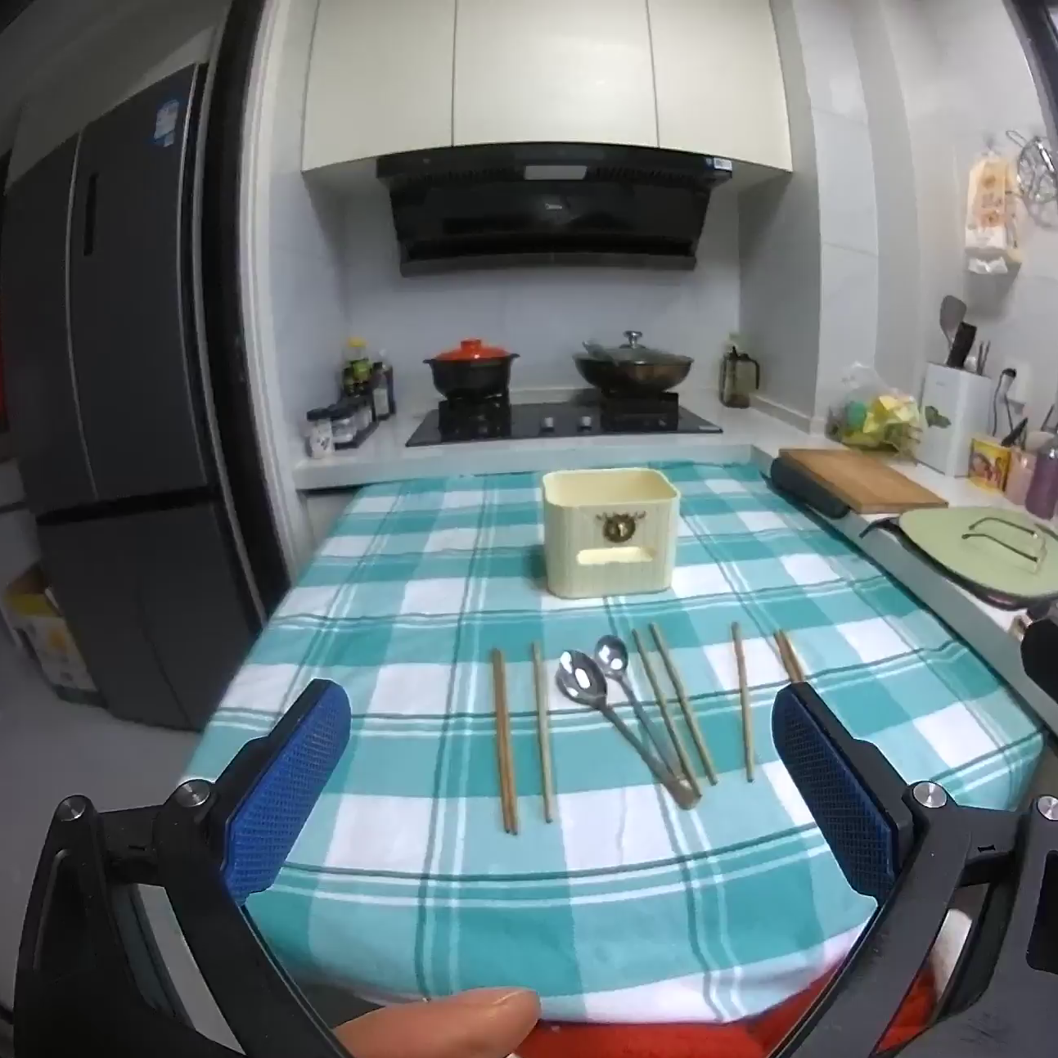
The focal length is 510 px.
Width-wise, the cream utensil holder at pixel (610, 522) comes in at 0.160 metres.
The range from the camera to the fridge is 0.998 metres.
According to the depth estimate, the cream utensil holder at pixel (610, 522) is 0.586 metres from the camera.
